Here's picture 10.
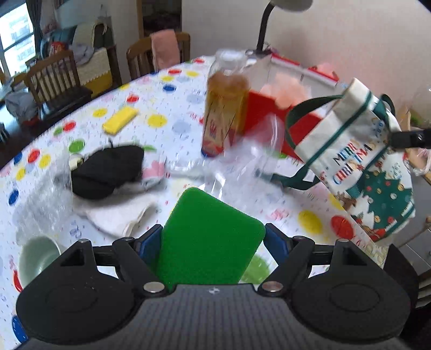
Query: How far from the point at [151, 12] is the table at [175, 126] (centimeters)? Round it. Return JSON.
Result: {"value_cm": 395}
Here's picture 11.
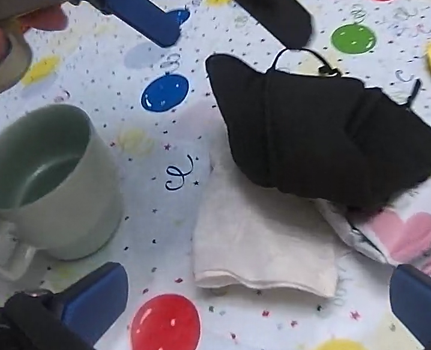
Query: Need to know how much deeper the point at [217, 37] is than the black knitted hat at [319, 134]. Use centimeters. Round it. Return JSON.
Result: {"value_cm": 19}
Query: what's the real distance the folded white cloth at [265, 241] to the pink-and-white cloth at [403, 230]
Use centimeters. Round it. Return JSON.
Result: {"value_cm": 8}
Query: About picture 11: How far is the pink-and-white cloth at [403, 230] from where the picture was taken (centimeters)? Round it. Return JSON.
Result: {"value_cm": 23}
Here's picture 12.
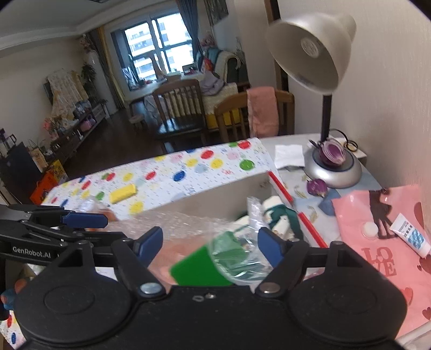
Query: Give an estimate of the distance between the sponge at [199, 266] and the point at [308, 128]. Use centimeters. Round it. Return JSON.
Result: {"value_cm": 88}
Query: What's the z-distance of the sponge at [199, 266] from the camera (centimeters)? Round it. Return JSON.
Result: {"value_cm": 24}
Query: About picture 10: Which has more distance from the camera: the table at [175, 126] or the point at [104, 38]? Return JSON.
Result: {"value": "point at [104, 38]"}
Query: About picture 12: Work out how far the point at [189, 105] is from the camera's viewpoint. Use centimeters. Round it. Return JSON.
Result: {"value_cm": 177}
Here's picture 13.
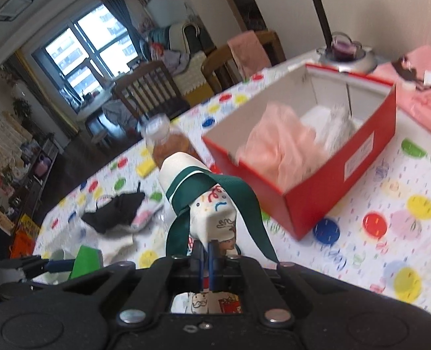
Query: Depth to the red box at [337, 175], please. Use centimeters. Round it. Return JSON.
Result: {"value_cm": 28}
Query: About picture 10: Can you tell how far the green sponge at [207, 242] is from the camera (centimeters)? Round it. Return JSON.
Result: {"value_cm": 13}
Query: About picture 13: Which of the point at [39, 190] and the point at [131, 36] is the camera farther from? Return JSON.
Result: {"value": "point at [131, 36]"}
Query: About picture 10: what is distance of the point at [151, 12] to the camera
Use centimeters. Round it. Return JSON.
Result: {"value_cm": 271}
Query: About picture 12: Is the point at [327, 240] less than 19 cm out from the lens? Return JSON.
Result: {"value": false}
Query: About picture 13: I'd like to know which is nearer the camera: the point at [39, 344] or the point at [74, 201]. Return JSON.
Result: {"value": "point at [39, 344]"}
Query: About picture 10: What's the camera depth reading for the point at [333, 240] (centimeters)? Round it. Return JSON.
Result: {"value_cm": 27}
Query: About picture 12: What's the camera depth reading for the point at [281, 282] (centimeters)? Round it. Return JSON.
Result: {"value_cm": 6}
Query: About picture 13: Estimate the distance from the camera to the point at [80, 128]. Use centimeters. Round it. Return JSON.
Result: {"value_cm": 428}
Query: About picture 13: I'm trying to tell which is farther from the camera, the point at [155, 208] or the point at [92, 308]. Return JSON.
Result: {"value": "point at [155, 208]"}
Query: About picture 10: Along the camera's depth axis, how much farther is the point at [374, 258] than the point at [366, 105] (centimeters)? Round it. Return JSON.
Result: {"value_cm": 9}
